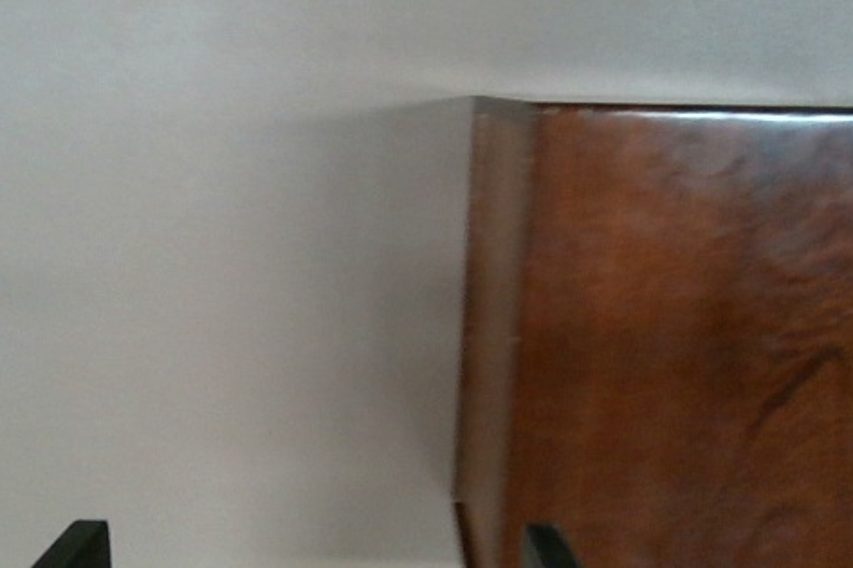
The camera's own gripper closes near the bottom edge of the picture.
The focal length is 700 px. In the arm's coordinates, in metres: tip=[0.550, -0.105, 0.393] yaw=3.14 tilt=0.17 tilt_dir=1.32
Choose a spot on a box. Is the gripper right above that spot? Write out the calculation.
Box: pixel (715, 397)
Spot straight below the gripper: (366, 244)
Error right in the picture ≈ 0.182 m
Error up in the picture ≈ -0.042 m
Picture right, in the arm's axes = (cos(yaw), sin(yaw)) = (cos(3.14), sin(3.14)) = (-1.000, 0.002)
Picture up, in the arm's axes = (-sin(yaw), cos(yaw)) = (-0.002, -1.000)
Move = error right * picture right + error up * picture up = 0.182 * (-1.000, 0.002) + (-0.042) * (-0.002, -1.000) = (-0.182, 0.042) m
Goal = tip + move = (0.550, -0.105) + (-0.182, 0.042) = (0.368, -0.063) m
Length of the move = sqrt((-0.182)^2 + 0.042^2) = 0.187 m
Lined up (within 0.02 m)? 0.187 >= 0.02, so no
